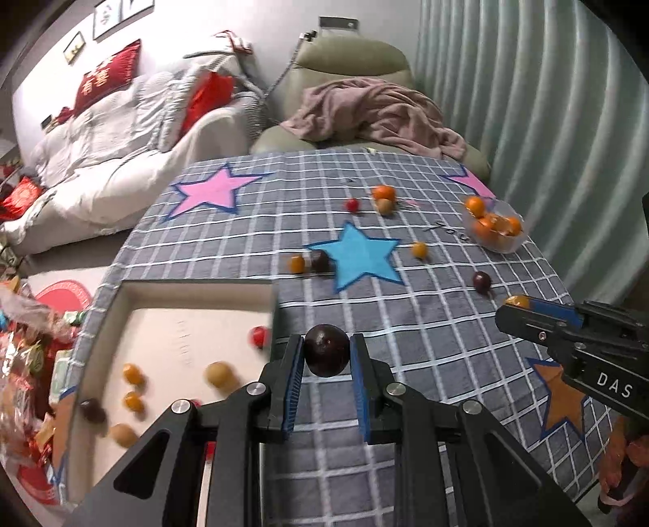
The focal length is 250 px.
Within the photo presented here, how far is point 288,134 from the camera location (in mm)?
824

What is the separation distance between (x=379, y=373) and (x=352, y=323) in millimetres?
162

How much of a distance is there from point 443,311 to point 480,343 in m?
0.058

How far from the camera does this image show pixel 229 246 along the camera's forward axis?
1.083 feet

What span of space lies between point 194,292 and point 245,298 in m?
0.061

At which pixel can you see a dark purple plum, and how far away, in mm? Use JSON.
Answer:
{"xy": [326, 350], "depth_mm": 116}

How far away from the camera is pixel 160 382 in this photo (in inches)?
7.54

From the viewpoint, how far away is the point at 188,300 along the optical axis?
25.5cm

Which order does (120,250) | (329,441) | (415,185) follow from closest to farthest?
(329,441) < (120,250) < (415,185)

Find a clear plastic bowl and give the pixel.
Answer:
[506, 243]

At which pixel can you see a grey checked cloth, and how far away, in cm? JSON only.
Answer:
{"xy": [405, 324], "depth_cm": 25.3}

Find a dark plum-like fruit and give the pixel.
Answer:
(92, 410)

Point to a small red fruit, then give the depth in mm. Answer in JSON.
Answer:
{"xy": [351, 203], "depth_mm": 380}

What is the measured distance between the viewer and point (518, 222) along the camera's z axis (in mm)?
320

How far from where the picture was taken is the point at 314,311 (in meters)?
0.262

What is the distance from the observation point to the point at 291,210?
39.2 cm

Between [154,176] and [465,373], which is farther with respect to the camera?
[154,176]

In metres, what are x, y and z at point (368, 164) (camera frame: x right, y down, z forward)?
(0.093, -0.258, 0.529)

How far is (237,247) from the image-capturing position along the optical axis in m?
0.329

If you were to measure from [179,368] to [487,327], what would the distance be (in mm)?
340

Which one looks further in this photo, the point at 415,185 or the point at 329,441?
the point at 415,185

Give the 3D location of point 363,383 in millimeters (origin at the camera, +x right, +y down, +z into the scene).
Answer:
(13, 39, 85)

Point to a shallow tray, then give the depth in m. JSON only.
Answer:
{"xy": [194, 300], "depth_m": 0.255}
